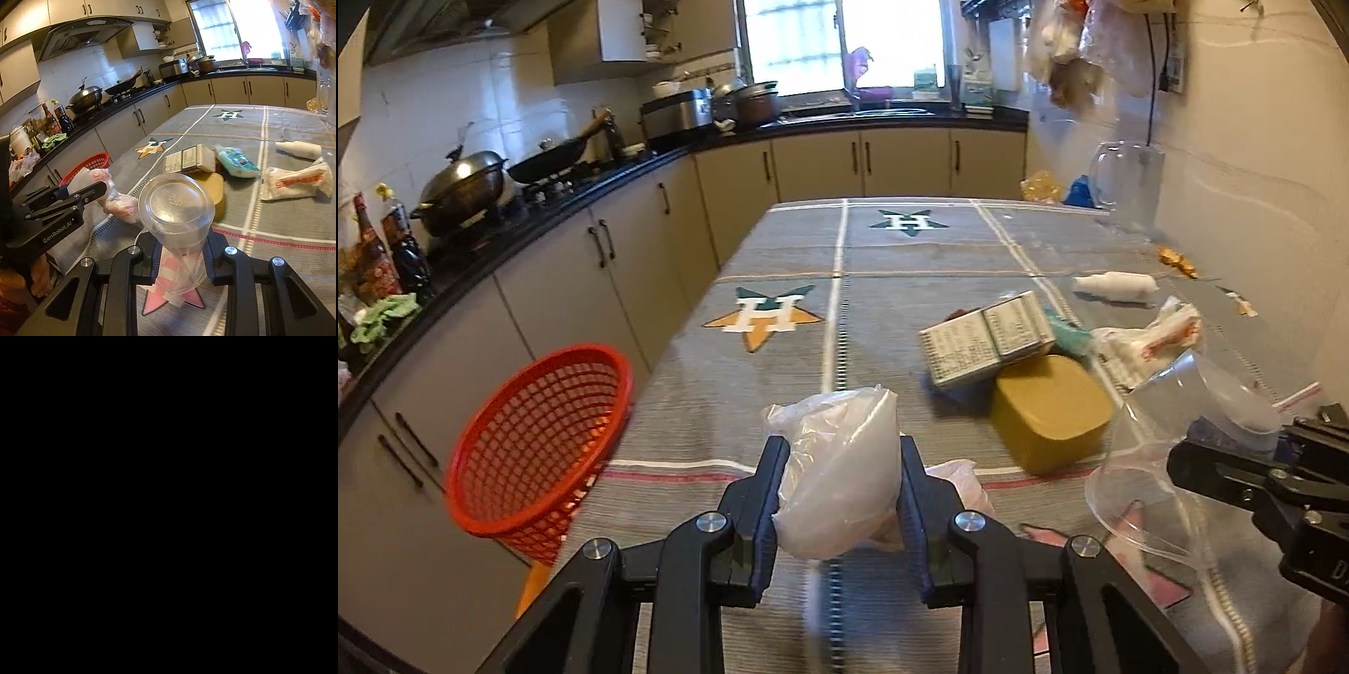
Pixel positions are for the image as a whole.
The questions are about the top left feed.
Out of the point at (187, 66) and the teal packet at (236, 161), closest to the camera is the teal packet at (236, 161).
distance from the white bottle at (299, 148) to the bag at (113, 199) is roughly 33 cm
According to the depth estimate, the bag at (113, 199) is 20 cm from the camera.
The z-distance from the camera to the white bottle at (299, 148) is 22 cm.
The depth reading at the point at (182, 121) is 52 cm.
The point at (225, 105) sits 56 cm from the camera.
